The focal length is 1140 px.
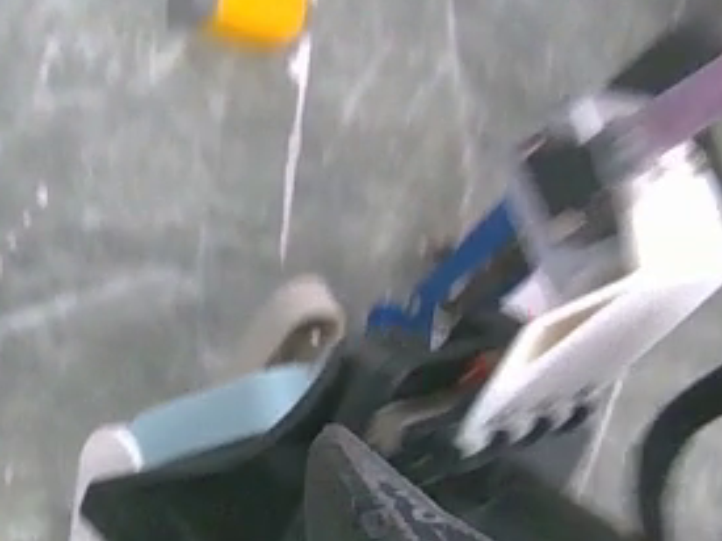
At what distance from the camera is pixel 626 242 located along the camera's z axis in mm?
228

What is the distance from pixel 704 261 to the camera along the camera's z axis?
0.774ft

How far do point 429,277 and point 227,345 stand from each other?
0.283 feet

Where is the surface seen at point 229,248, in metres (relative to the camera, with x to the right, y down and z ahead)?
(-0.051, -0.008, 0.429)

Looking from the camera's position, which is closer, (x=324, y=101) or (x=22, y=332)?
(x=22, y=332)

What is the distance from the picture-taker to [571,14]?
0.60 meters

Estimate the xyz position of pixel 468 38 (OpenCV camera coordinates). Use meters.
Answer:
(0.047, -0.107, 0.543)

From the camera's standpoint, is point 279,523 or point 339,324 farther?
point 339,324

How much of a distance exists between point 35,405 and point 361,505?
272 millimetres

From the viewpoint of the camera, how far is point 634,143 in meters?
0.23

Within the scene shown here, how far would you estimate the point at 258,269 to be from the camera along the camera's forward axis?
1.427ft

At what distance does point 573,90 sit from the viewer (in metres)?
0.58

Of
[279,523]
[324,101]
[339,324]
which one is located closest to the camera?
[279,523]

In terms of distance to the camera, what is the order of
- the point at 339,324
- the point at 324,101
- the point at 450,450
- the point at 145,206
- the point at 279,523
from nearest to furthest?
the point at 450,450, the point at 279,523, the point at 339,324, the point at 145,206, the point at 324,101

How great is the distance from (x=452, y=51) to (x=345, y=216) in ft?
0.36

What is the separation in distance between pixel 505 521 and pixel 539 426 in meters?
0.03

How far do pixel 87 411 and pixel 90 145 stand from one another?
9.6cm

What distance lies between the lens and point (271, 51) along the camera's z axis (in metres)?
0.46

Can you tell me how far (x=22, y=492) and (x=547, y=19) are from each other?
0.36m

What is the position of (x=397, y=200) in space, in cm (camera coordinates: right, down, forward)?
(1.3, -2.9, 49.0)

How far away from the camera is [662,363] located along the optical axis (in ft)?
1.89

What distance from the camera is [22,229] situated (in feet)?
1.23
